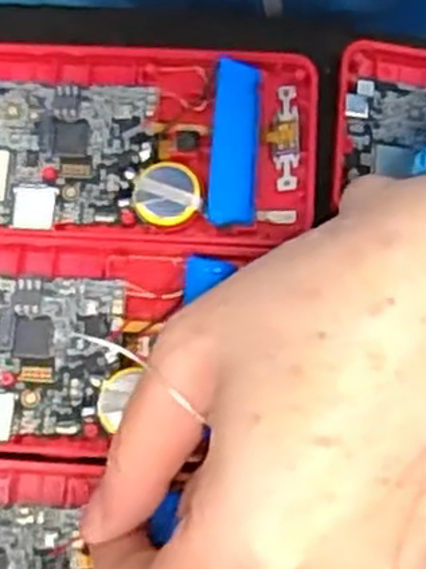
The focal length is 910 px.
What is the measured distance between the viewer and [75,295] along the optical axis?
0.888ft

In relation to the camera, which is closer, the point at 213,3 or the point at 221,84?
the point at 221,84

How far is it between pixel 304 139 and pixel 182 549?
0.133 metres

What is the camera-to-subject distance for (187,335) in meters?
0.215

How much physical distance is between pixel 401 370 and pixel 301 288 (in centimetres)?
2.8

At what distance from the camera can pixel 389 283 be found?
0.643 feet

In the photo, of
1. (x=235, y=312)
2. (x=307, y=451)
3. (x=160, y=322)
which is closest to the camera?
(x=307, y=451)

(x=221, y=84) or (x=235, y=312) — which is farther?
(x=221, y=84)

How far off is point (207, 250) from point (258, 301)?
0.070m

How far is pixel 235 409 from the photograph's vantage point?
0.645 ft

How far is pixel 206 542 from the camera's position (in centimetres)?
18.8

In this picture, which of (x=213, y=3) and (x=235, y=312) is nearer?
(x=235, y=312)

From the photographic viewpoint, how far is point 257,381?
0.641ft

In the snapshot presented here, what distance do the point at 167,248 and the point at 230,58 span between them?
0.203 ft

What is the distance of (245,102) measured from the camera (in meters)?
0.275

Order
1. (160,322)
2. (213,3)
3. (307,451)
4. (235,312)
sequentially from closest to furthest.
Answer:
(307,451), (235,312), (160,322), (213,3)

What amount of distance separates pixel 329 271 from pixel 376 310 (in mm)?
14

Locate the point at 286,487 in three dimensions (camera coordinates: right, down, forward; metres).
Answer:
(0.015, 0.040, 0.185)

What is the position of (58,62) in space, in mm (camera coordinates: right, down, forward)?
(-49, -71, 289)

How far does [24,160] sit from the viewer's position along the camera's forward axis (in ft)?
0.924

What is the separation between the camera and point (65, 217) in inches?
10.92

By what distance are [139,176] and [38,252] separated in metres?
0.038

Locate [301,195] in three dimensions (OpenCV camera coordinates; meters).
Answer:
(0.027, -0.027, 0.273)
